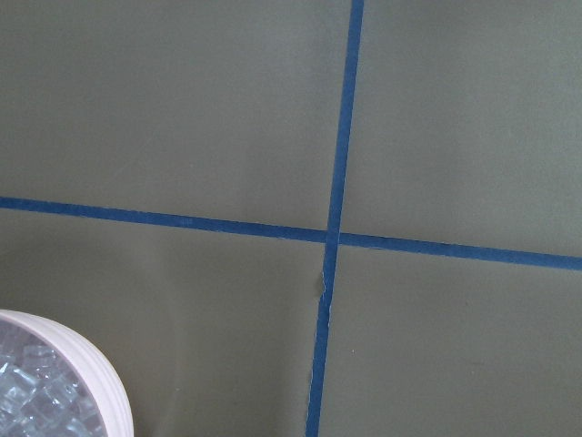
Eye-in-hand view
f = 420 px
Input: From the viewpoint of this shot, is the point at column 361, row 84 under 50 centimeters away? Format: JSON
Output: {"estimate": true}
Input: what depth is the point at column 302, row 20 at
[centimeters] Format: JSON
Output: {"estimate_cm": 35.6}
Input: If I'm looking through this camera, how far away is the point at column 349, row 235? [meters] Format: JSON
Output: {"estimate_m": 0.340}
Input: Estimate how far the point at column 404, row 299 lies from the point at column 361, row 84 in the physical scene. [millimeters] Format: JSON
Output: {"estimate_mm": 179}
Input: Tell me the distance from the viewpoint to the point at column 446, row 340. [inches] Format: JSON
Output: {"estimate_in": 13.0}
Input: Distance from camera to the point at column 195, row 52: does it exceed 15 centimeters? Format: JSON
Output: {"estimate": true}
